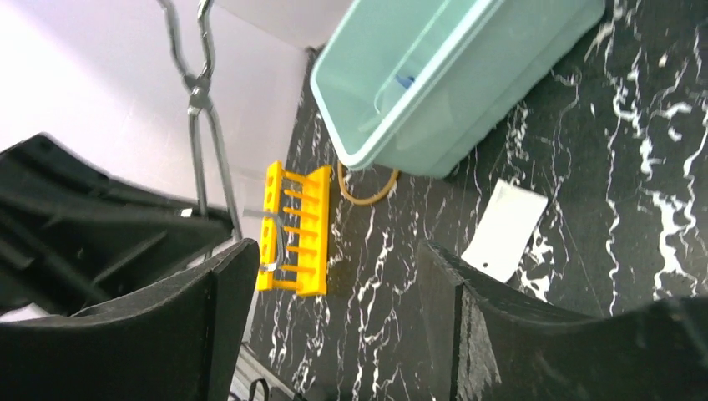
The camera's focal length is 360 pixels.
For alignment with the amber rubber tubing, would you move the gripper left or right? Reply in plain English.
I'd say right.
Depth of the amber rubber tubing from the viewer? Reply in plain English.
577 millimetres, roughly.
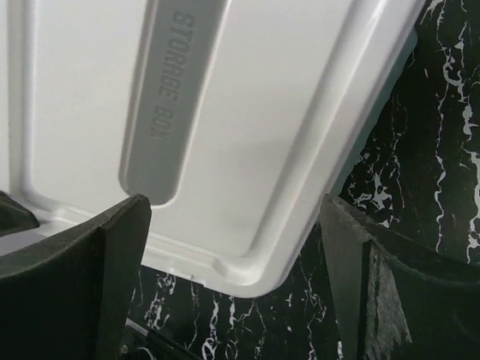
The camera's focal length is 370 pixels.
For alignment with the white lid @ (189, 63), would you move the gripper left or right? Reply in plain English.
I'd say left.
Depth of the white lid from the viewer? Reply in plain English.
194 millimetres, roughly.
